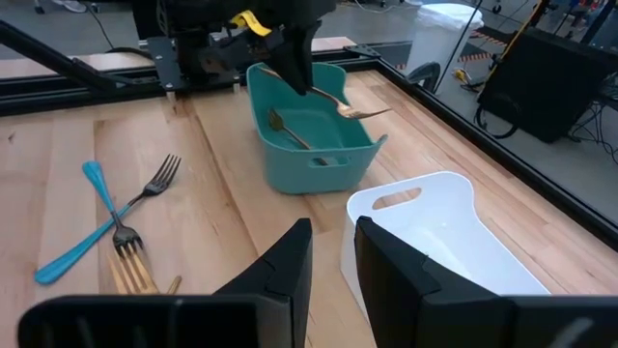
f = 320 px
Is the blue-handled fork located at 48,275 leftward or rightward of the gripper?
Confirmed: left.
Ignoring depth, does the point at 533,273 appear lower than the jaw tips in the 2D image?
Yes.
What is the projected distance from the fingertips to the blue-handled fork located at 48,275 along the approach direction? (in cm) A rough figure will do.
Something like 13 centimetres.
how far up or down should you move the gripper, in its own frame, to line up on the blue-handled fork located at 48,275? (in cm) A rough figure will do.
Move 12 centimetres down.
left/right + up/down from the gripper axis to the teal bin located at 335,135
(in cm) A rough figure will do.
The in-plane displacement from the gripper axis to the teal bin located at 335,135 amounts to 3 centimetres right and 5 centimetres down.
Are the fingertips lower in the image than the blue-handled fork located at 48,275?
No.
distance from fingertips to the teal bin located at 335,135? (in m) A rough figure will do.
Looks like 0.37 metres.
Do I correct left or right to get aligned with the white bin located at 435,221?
Pretty sure it's right.
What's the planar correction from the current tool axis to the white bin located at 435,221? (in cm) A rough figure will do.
The gripper should go 13 centimetres right and 11 centimetres down.
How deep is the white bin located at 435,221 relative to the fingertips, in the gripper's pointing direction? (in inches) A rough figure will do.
Around 8 inches to go.
